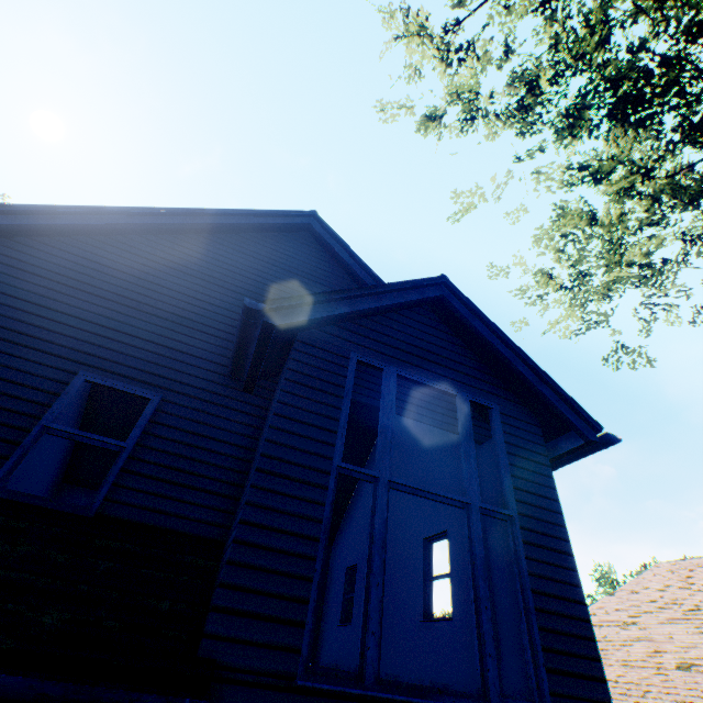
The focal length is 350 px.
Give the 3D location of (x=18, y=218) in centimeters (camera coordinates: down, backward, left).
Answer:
(-196, -515, 489)

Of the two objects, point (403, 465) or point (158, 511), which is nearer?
point (158, 511)

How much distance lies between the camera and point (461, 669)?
233 inches

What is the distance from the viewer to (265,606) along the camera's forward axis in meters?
2.97

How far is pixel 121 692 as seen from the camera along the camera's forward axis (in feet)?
7.23

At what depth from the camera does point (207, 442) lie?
185 inches

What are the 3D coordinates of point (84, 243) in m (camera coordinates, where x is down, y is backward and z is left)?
(-1.79, -5.82, 4.43)

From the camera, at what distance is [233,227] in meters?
7.25

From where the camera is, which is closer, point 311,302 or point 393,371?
point 311,302

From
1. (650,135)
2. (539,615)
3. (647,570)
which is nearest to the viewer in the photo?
(539,615)

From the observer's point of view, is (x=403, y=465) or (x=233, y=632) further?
(x=403, y=465)

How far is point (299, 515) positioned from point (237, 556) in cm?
65

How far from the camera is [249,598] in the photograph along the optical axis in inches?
117

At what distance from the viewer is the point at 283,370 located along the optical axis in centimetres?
510

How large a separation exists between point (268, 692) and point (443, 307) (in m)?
5.39

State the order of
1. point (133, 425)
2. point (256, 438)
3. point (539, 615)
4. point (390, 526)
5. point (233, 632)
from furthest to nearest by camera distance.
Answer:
1. point (133, 425)
2. point (390, 526)
3. point (256, 438)
4. point (539, 615)
5. point (233, 632)

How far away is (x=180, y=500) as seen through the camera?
165 inches

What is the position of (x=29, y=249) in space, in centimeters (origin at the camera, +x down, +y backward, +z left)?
(-155, -538, 493)

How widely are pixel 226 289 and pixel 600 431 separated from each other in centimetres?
647

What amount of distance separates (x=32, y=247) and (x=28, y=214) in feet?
1.58

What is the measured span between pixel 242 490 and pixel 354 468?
5.19ft

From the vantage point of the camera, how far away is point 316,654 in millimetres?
11719

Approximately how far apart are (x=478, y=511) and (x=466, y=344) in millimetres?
2840
